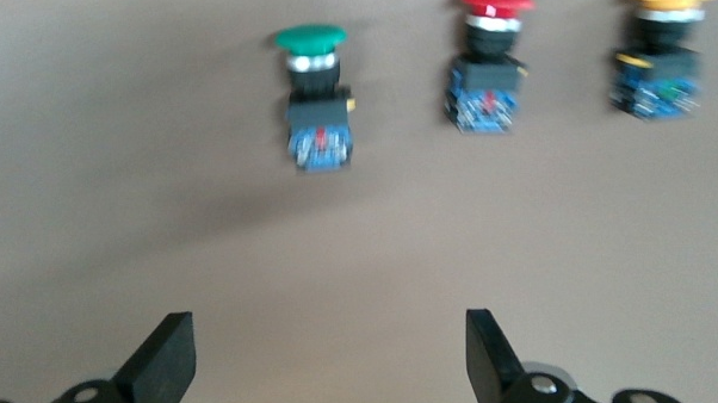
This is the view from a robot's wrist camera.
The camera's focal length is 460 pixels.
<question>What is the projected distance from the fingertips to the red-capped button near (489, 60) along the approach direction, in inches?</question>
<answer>roughly 4 in</answer>
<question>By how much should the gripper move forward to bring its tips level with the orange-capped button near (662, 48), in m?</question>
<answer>roughly 0.12 m</answer>
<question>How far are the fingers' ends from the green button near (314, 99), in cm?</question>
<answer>roughly 13 cm</answer>
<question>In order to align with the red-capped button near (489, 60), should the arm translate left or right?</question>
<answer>right</answer>
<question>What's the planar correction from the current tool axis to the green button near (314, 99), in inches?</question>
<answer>1 in to the left; 3 in up</answer>
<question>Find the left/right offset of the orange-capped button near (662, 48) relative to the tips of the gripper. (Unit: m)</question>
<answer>0.19 m to the right</answer>
